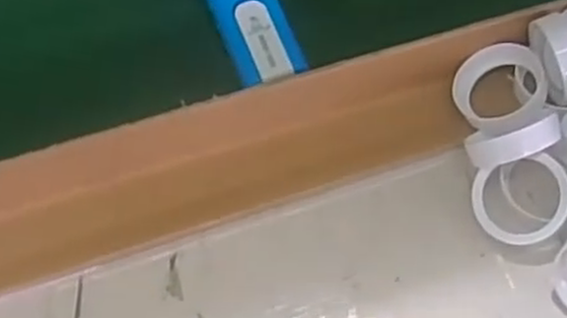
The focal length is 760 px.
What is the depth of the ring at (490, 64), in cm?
45.4
